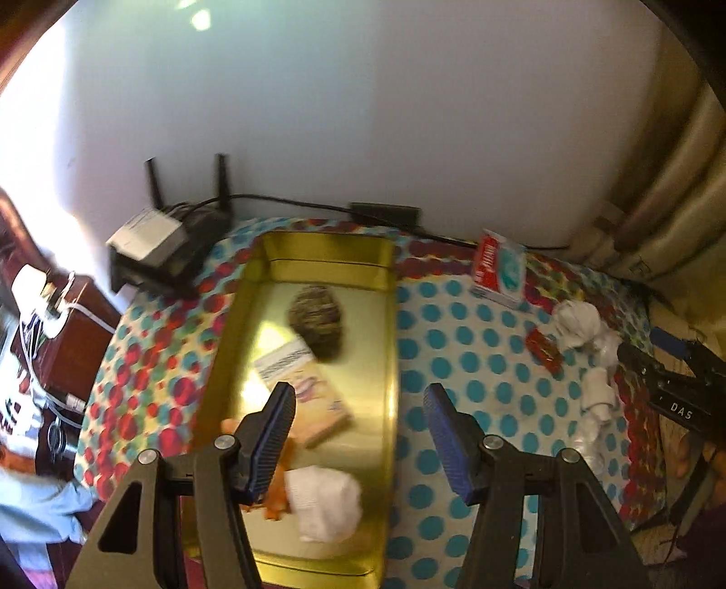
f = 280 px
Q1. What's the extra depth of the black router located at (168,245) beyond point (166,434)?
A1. By about 67 mm.

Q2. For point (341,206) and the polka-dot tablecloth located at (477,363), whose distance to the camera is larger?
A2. I think point (341,206).

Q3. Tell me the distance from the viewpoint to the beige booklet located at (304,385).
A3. I'd say 220 mm.

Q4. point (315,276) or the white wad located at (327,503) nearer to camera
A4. The white wad located at (327,503) is nearer the lens.

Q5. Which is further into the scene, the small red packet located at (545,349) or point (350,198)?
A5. Point (350,198) is farther.

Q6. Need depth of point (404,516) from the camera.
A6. 191 mm.

